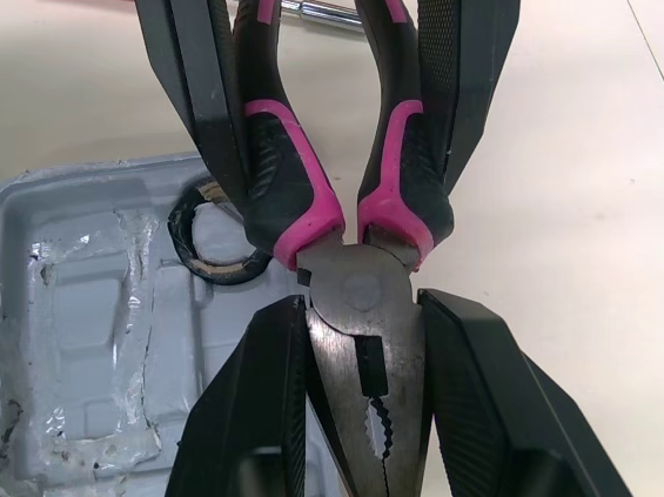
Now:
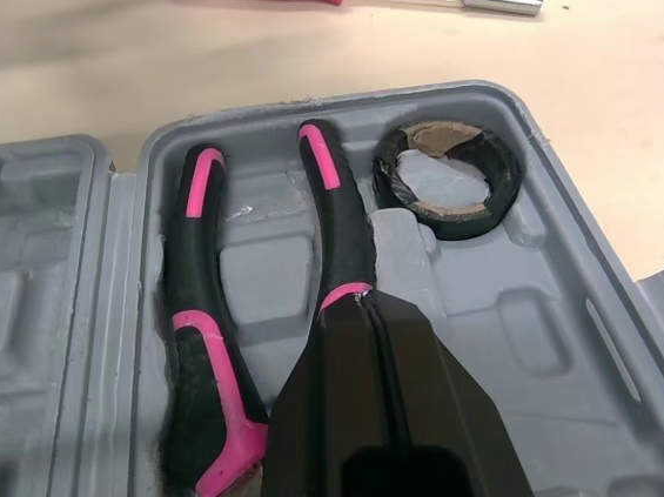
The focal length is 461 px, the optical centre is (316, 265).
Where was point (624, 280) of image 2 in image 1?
hidden
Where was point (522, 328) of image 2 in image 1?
hidden
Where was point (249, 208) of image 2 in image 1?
[84, 242]
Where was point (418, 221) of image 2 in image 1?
[194, 275]
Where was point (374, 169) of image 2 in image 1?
[169, 226]
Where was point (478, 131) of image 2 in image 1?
hidden
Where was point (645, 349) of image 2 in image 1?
hidden
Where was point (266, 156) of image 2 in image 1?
[94, 202]
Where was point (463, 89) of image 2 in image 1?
hidden
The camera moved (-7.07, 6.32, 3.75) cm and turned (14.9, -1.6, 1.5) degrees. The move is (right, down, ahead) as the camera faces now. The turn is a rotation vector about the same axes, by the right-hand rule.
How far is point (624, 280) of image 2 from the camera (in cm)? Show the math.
In image 1: hidden, so can't triangulate
Depth ~ 11.2 cm
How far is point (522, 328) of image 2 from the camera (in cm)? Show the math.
In image 1: hidden, so can't triangulate
Depth ~ 12.5 cm
